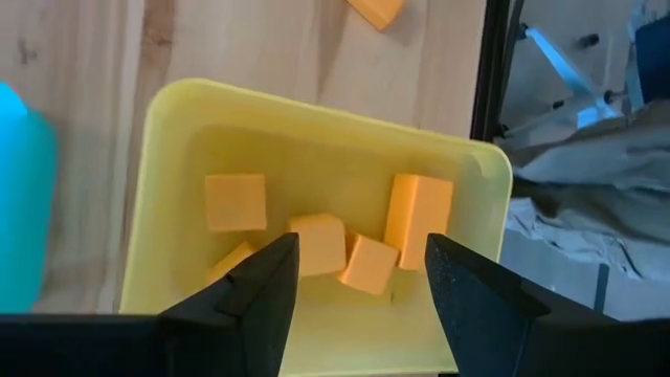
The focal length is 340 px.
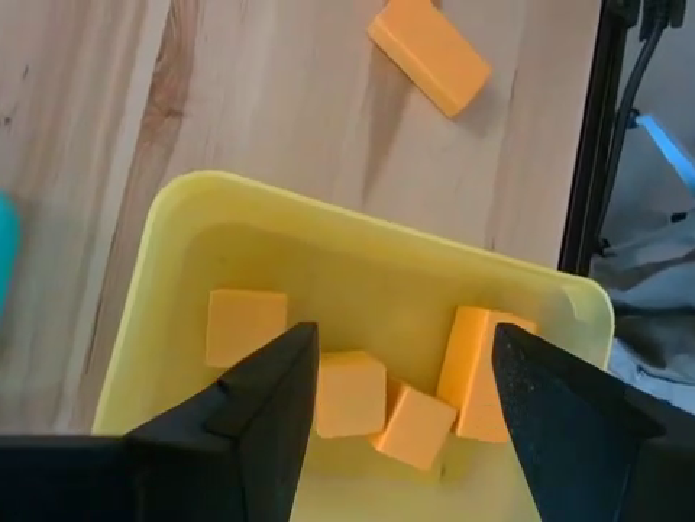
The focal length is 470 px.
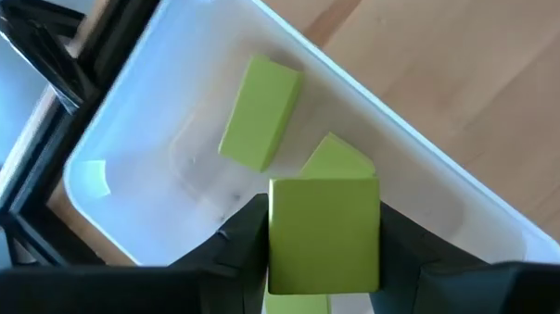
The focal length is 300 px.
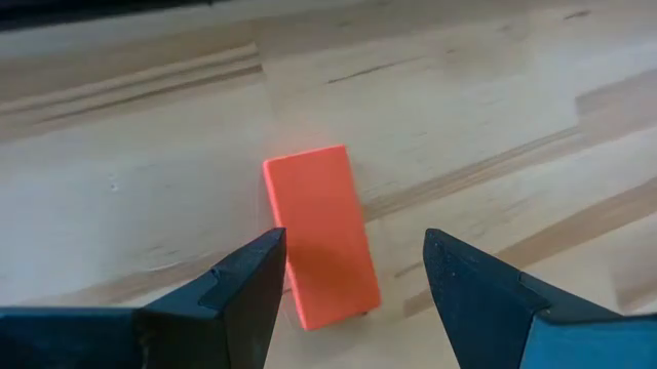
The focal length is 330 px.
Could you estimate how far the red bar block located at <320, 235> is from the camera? The photo places the red bar block located at <320, 235> at a depth of 11.7 cm.
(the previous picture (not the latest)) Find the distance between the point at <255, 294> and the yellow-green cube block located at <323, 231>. The straight-line distance between the point at <255, 294> and the yellow-green cube block located at <323, 231> is 2.3 cm.
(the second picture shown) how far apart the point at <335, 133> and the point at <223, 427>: The distance from the point at <335, 133> to the point at <223, 427> is 19.1 cm.
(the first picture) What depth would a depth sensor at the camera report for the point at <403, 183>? Relative to the camera, the point at <403, 183> sits at a depth of 22.7 cm.
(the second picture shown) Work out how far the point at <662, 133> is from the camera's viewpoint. The distance from the camera to the point at <662, 133> comes out to 124.0 cm.
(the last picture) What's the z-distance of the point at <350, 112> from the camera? Seen from the camera, the point at <350, 112> lies at a depth of 13.7 cm.
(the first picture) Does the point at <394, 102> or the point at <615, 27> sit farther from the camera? Of the point at <394, 102> and the point at <615, 27>, the more distant from the viewpoint is the point at <615, 27>.
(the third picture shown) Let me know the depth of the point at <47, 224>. The scene depth at the point at <47, 224> is 22.8 cm.
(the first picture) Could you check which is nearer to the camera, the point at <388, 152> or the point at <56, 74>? Of the point at <388, 152> and the point at <56, 74>, the camera is closer to the point at <56, 74>.
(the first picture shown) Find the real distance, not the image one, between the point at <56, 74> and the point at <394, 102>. A string stretched from the point at <56, 74> to the point at <394, 102> would measure 19.9 cm.
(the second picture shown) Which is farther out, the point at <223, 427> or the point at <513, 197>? Between the point at <223, 427> and the point at <513, 197>, the more distant from the lens is the point at <513, 197>.
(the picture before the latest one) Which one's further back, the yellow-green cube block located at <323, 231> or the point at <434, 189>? For the yellow-green cube block located at <323, 231> versus the point at <434, 189>, the deeper object is the point at <434, 189>.
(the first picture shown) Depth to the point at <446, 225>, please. The scene depth at the point at <446, 225> is 22.3 cm.
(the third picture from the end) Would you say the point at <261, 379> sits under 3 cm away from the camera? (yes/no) No
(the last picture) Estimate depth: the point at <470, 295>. Along the camera's viewing axis, the point at <470, 295> is 8.0 cm out.
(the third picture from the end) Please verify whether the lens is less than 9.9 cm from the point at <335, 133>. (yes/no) No
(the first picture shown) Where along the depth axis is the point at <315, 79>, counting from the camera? The estimated depth of the point at <315, 79> from the camera is 22.2 cm.
